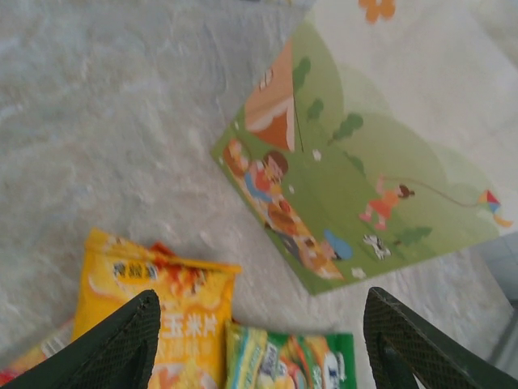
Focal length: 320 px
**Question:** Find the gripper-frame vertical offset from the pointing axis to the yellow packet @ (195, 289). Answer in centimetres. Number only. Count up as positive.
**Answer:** -11.1

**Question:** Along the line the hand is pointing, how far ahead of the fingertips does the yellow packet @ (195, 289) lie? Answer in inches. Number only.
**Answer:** 4.8

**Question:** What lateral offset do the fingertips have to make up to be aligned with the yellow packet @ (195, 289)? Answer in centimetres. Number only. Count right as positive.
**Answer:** -5.2

